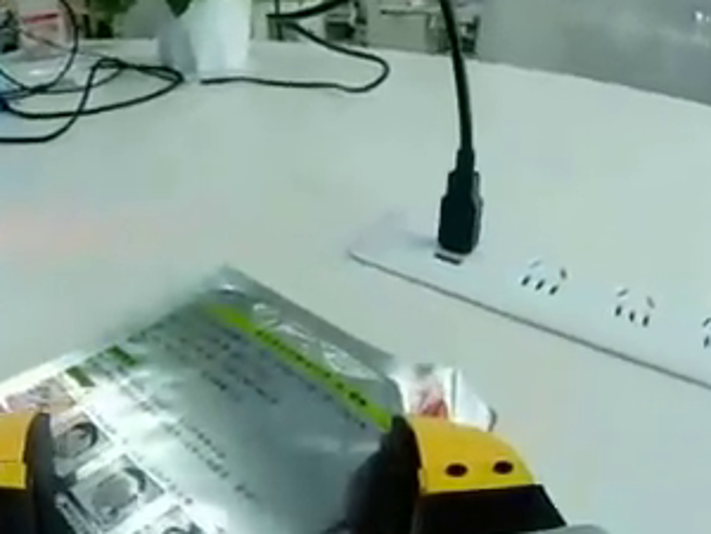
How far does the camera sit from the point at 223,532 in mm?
96

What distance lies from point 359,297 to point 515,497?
0.116 metres

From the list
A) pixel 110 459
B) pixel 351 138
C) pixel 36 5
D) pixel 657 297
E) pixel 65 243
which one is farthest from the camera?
pixel 36 5

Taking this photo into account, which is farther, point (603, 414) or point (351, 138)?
point (351, 138)

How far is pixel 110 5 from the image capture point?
0.554 m

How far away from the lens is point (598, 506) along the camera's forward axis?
0.359ft

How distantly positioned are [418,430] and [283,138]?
29.5 cm

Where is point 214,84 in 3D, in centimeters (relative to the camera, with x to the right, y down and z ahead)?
(-16.5, -21.7, 55.5)

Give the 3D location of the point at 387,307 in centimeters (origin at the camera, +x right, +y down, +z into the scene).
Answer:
(1.2, 1.5, 18.6)

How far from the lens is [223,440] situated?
0.390 ft

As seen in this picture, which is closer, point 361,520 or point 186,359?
point 361,520

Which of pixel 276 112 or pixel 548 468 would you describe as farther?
pixel 276 112

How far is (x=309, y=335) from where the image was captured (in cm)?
15.8

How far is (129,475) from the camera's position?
0.105m

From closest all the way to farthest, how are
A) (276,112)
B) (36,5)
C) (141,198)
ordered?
(141,198)
(276,112)
(36,5)

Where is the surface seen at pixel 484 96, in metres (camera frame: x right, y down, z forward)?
(0.142, -0.173, 0.500)

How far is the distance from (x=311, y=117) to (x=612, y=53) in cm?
55.3

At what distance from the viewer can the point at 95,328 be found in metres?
0.161

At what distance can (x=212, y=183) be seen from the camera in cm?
28.3

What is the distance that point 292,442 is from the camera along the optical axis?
0.121 metres

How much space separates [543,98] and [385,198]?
33.3cm

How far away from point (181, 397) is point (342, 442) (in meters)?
0.045

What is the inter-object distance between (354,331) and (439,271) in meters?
0.052
